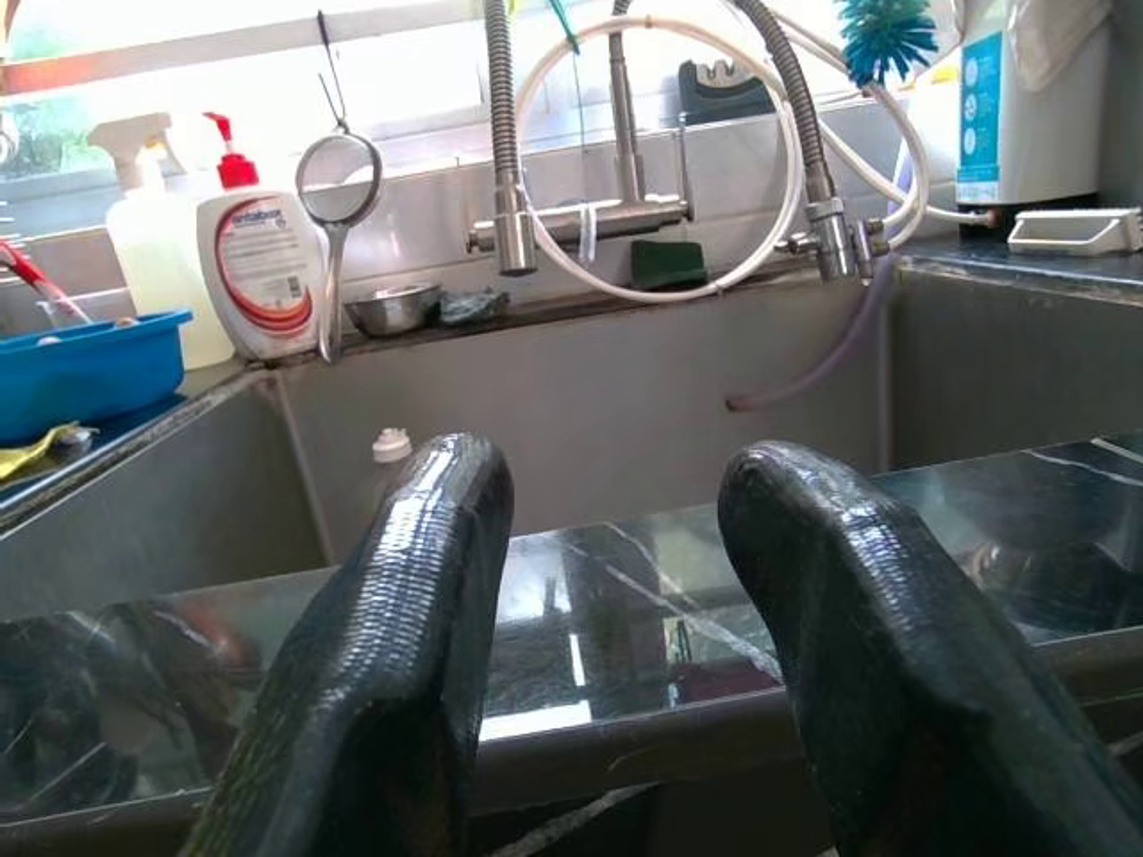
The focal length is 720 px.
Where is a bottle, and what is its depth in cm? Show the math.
Position in the image: (149, 222)
Edge pixels: (117, 254), (195, 234)
Span in pixels = √((195 - 117)² + (254 - 234)²) = 81 px
Physical span ≈ 6.7 cm
Depth = focal length × physical span / span in pixels = 720 × 6.7 / 81 = 59.6 cm
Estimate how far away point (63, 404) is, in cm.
42.8
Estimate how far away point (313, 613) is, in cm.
6.4
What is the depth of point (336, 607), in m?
0.062
